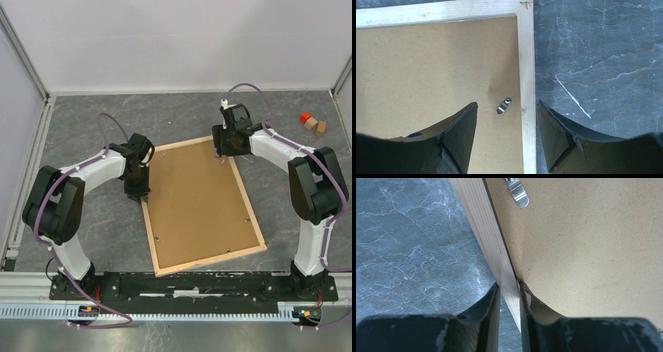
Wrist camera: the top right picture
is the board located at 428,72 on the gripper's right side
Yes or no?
No.
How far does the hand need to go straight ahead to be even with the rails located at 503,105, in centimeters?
~1.5 cm.
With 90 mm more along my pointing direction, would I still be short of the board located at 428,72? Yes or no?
No.
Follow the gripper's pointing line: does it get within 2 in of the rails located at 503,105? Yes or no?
Yes.
